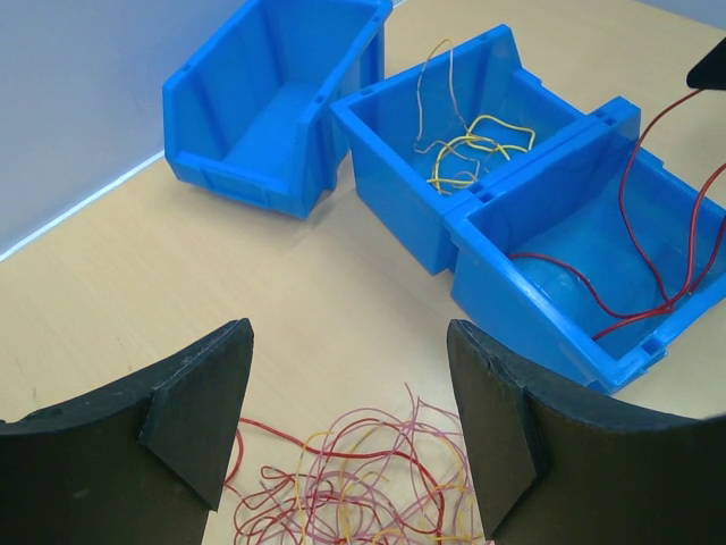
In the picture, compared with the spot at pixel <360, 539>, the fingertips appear higher.
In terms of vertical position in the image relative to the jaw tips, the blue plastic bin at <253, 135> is further up.
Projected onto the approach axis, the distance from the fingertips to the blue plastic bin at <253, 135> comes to 373 millimetres.
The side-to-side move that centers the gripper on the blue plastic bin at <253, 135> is 125 millimetres left.
